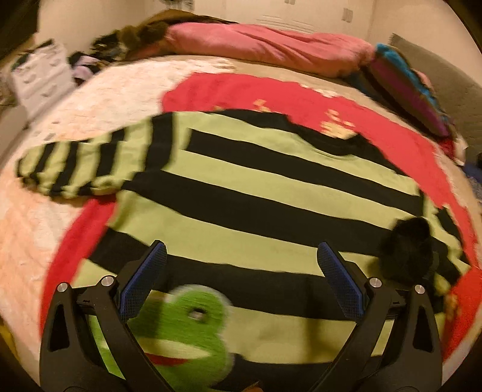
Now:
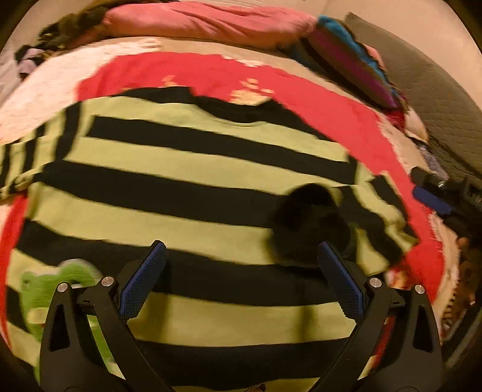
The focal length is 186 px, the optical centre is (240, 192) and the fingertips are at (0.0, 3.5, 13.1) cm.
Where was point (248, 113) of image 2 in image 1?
[342, 147]
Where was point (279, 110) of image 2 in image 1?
[367, 146]
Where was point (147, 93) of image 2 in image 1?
[245, 115]
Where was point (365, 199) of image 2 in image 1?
[434, 229]
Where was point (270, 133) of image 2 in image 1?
[361, 167]
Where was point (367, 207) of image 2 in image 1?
[436, 236]
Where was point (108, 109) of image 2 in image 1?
[207, 126]
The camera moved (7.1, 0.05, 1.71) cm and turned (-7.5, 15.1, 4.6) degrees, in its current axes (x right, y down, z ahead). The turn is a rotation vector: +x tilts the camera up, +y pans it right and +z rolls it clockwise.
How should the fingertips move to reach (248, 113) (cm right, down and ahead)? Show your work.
Match in image 1: (342, 147)
Lens distortion: too large to triangulate
Depth by eye ≈ 26.3 cm
Right of the camera ≈ 1.2 cm
Down from the camera ≈ -11.8 cm
From the fingertips = (right, down, depth) - fingertips = (1.2, -11.8, 26.3) - (0.0, 3.5, 13.1) = (1.2, -15.3, 13.2) cm
Between the fingers? no
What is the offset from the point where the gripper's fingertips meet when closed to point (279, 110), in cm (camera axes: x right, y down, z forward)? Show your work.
Match in image 1: (367, 146)
Lens distortion: too large to triangulate
Depth by eye ≈ 27.1 cm
Right of the camera ≈ 6.2 cm
Down from the camera ≈ -12.9 cm
From the fingertips = (right, down, depth) - fingertips = (6.2, -12.9, 27.1) - (0.0, 3.5, 13.1) = (6.2, -16.4, 14.0) cm
Between the fingers? no
